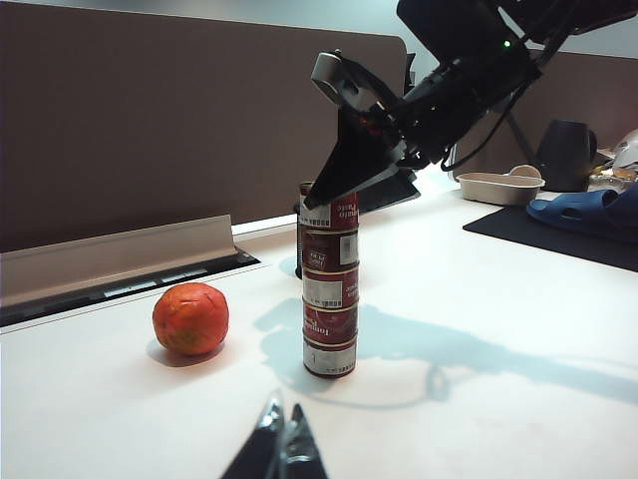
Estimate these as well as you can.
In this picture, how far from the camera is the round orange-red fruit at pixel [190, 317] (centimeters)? 42.7 cm.
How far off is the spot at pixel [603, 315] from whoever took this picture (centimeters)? 54.9 cm.
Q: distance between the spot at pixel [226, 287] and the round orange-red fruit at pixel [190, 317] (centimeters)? 18.1 cm.
